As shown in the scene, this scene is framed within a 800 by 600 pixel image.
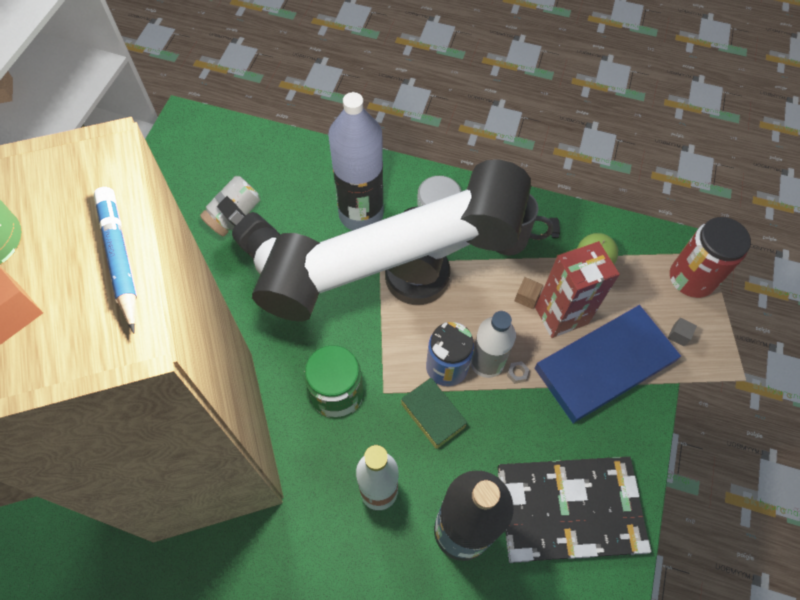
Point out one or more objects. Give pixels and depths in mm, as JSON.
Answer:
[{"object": "bottle", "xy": [357, 164], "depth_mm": 1123}, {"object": "jar", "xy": [238, 197], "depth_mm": 1198}]

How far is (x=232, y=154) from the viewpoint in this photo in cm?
138.8

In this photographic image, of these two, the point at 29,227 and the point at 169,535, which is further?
the point at 169,535

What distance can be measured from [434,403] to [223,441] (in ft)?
1.526

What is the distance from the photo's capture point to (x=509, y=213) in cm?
95.1

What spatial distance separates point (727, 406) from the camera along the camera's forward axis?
1934 millimetres

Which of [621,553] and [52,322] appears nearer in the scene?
[52,322]

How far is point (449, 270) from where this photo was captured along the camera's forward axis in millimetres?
1234

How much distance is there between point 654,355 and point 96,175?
0.921 m

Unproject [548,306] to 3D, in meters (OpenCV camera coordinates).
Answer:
(0.256, 0.011, 1.175)

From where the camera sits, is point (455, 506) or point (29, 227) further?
point (455, 506)

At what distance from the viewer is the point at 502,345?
106.2cm

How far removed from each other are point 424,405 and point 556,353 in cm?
24.6

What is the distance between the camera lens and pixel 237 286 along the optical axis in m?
1.255

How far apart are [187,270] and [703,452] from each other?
1627 millimetres

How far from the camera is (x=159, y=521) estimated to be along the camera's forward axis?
0.954 meters

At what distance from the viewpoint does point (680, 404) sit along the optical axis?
6.348 ft

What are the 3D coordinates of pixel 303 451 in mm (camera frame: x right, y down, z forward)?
(-159, 249, 1122)
